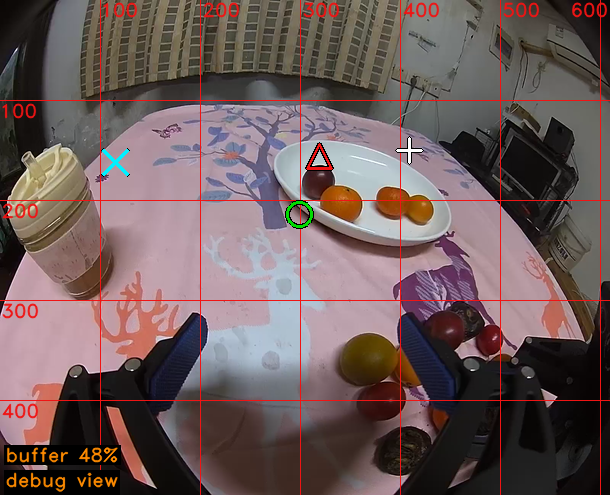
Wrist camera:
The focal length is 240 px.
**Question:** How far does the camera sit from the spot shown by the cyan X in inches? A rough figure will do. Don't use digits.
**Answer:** eleven inches

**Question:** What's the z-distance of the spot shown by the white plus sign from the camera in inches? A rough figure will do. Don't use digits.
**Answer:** twenty-one inches

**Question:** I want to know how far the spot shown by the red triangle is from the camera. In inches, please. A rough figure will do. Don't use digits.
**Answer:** fourteen inches

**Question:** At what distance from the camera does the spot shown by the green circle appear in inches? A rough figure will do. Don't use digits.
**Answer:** ten inches

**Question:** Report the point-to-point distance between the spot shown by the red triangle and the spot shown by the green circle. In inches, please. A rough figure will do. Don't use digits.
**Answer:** six inches

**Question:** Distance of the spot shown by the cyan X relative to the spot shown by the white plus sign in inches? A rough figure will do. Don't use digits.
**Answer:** twenty-six inches

